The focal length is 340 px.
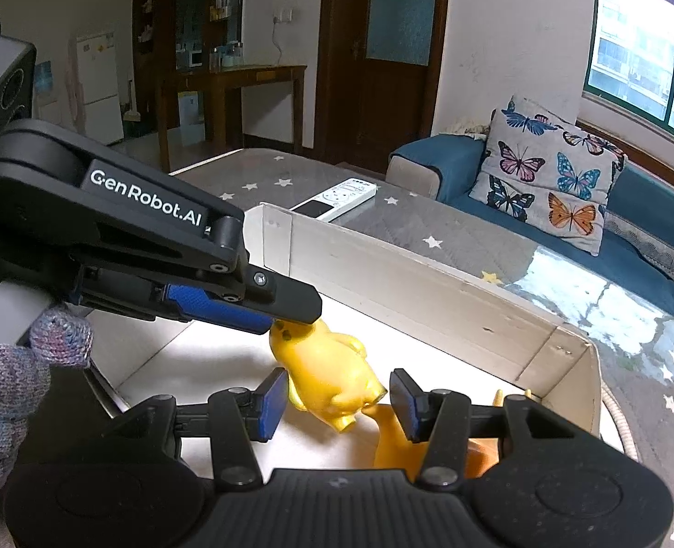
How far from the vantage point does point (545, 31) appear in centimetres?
116.7

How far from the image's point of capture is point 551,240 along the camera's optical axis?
1.140 metres

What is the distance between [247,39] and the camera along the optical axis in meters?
2.190

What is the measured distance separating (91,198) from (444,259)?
350 mm

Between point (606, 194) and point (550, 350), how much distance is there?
4.570ft

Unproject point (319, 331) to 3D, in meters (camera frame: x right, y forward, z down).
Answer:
(-0.008, 0.151, 0.026)

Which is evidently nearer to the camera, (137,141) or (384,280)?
(384,280)

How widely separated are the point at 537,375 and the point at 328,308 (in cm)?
17.4

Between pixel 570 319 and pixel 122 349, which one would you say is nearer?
pixel 122 349

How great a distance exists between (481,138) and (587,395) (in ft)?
5.045

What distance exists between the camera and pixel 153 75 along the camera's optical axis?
311.1 cm

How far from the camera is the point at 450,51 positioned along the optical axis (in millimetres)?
1516

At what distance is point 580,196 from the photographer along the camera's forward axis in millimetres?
1126

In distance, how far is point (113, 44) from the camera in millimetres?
2621

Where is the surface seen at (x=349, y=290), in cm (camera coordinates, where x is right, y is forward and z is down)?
(1.0, 27.3, 1.3)

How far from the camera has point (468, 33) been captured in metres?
1.404

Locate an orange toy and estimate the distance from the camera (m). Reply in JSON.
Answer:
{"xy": [391, 439], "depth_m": 0.150}

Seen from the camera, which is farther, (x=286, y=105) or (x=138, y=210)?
(x=286, y=105)

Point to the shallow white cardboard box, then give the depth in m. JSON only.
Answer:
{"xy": [432, 281], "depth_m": 0.231}
